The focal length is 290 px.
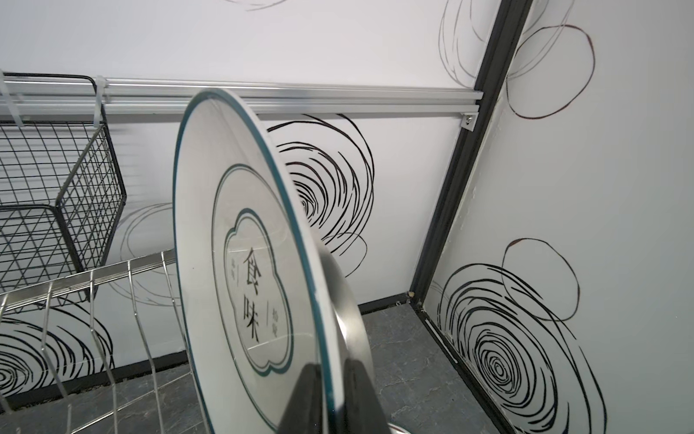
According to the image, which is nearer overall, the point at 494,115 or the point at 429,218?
the point at 494,115

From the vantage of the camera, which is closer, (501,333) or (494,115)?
(494,115)

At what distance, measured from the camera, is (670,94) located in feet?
1.03

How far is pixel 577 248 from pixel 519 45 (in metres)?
0.29

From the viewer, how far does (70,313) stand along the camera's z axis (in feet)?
1.37

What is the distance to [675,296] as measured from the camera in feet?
1.08

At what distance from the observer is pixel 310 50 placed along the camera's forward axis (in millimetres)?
361

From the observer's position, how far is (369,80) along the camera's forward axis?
16.27 inches

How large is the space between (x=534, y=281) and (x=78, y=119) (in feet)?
2.04

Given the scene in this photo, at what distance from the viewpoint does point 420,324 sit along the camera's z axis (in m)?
0.63

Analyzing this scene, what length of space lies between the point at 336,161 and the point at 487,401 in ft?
1.58

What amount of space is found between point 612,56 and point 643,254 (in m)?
0.22

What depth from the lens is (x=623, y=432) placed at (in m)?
0.39

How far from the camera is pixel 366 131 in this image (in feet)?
1.50

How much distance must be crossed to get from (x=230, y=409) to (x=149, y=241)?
0.32 m

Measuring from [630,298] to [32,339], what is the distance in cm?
81.2

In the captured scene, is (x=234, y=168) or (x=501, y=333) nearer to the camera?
(x=234, y=168)

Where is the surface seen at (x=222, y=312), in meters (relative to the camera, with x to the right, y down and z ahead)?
(-0.082, 0.058, 0.187)

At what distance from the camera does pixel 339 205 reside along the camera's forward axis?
512 millimetres

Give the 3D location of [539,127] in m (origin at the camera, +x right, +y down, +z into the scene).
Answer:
(0.279, -0.123, 0.435)

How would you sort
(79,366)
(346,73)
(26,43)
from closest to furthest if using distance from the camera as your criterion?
(26,43) → (346,73) → (79,366)

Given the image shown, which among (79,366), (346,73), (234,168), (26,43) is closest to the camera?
(234,168)

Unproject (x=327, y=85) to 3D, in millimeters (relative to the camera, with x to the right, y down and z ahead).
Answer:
(-28, -168, 390)
